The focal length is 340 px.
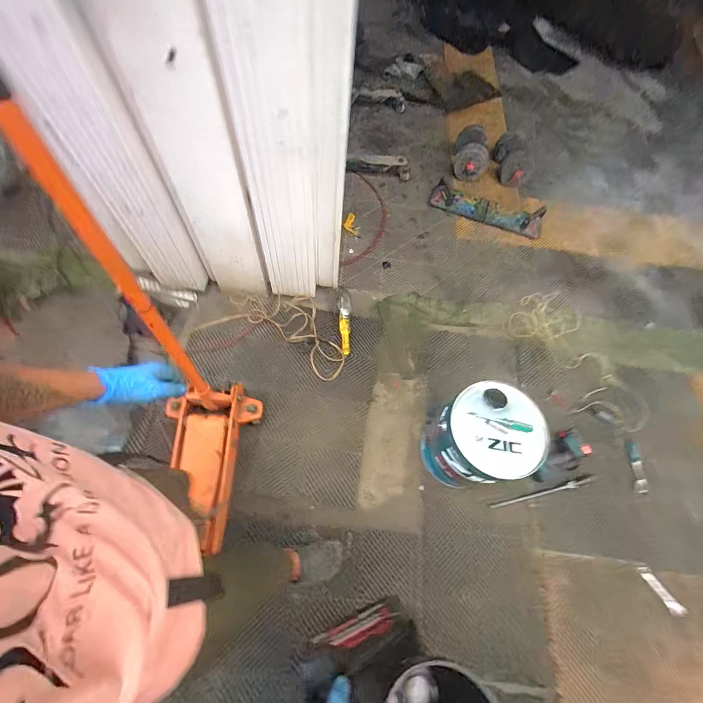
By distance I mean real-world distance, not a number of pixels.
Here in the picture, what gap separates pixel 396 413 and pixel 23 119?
4.210 ft

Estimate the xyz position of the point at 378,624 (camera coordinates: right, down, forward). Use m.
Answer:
(0.046, 0.469, 0.585)

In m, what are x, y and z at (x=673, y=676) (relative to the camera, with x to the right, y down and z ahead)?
(1.026, 1.038, 1.084)

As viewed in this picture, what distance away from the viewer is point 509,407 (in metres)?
1.042

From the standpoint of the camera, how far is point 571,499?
1277 millimetres

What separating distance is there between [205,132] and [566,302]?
1682mm

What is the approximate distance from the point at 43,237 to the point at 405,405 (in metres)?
1.861

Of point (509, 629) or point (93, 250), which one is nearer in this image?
point (93, 250)

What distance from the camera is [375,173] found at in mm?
2003

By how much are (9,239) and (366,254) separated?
1.643 meters

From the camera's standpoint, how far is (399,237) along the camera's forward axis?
1802mm

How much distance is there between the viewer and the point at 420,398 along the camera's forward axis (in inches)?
56.69

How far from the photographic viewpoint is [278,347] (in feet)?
4.856

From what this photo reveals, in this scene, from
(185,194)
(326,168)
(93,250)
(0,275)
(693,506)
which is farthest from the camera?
(0,275)

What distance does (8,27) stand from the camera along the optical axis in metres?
0.680

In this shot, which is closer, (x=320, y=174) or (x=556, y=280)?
(x=320, y=174)

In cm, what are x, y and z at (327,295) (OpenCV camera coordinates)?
(-11.4, -26.3, 159.4)

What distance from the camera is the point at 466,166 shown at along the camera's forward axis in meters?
1.926

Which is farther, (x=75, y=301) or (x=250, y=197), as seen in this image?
(x=75, y=301)

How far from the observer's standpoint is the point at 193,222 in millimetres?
1277

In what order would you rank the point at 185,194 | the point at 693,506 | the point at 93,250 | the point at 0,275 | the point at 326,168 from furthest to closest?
the point at 0,275, the point at 693,506, the point at 185,194, the point at 326,168, the point at 93,250

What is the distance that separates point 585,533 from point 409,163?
196.0 centimetres

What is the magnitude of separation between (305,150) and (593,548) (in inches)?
65.25
